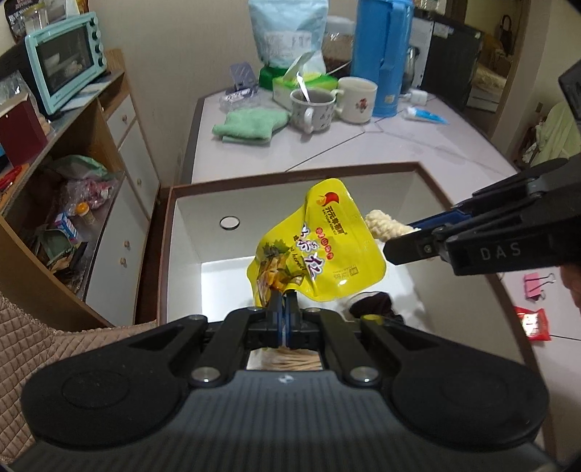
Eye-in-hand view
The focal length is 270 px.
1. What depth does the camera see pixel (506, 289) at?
About 15.1 centimetres
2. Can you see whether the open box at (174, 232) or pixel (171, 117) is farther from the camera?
Pixel (171, 117)
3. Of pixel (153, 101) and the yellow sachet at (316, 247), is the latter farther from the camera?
Nope
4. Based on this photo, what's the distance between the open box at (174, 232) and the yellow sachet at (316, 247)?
About 11.9 centimetres
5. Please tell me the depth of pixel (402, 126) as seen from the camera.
About 53.8 centimetres
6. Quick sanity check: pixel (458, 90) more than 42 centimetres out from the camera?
Yep
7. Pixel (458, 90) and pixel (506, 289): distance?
About 110.1 centimetres
